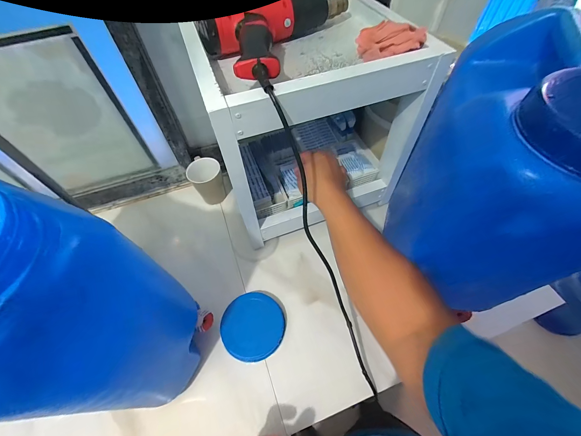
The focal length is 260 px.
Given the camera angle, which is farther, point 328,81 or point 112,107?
point 112,107

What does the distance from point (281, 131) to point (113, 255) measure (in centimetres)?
51.2

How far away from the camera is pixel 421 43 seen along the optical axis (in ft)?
1.271

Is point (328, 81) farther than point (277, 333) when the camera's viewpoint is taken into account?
No

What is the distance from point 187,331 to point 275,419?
8.27 inches

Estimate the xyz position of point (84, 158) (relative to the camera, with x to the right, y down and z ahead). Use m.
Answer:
(-0.469, -0.136, 0.599)

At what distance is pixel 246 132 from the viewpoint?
0.350 meters

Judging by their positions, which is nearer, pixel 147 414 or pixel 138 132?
pixel 147 414

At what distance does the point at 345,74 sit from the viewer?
0.358m

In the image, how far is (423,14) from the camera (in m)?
0.581

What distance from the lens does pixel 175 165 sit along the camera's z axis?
2.251 feet

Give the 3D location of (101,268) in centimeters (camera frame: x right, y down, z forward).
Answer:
(-17.0, 4.6, 23.7)

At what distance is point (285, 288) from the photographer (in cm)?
56.8

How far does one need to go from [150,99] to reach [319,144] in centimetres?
38.6

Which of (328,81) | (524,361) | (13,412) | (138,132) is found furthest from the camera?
(524,361)

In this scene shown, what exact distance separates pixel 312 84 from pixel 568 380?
1902mm

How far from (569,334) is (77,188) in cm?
196.5

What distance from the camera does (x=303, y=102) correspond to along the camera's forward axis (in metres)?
0.359

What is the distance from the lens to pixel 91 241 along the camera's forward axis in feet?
0.734

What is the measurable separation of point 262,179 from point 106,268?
0.404 m

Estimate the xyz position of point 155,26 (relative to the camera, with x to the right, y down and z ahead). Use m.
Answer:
(-0.256, -0.364, 0.500)

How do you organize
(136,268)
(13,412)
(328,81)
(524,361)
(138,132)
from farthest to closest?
(524,361), (138,132), (328,81), (136,268), (13,412)

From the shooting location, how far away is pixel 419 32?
390mm
